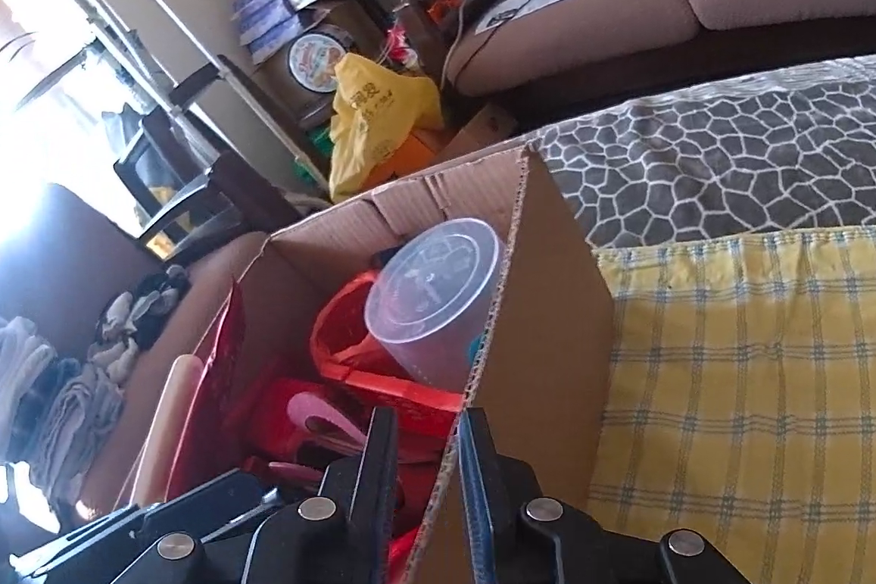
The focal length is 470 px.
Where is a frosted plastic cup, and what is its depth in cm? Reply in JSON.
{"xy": [428, 304], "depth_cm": 23.4}
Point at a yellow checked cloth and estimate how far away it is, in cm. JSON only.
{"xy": [811, 394], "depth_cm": 18.3}
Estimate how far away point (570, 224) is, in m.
0.25
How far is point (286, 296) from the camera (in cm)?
38.0
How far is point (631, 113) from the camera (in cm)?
43.6
